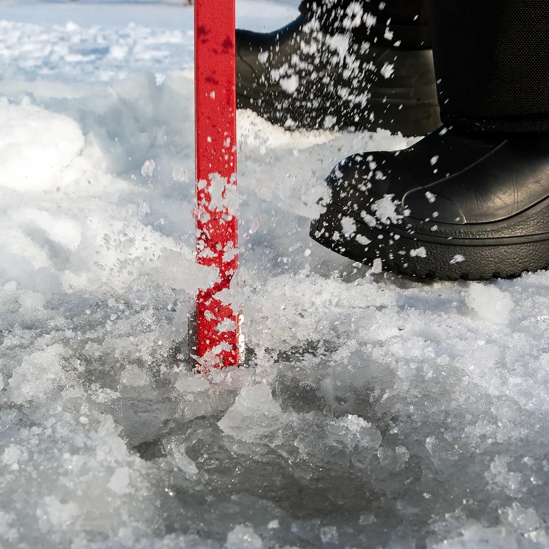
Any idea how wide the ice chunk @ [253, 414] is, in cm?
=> 4.1 cm
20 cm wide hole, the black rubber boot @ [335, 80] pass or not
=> yes
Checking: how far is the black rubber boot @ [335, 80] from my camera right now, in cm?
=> 124.3 cm
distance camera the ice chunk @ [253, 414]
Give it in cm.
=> 71.1 cm
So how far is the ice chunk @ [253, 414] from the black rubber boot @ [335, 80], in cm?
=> 63.6 cm
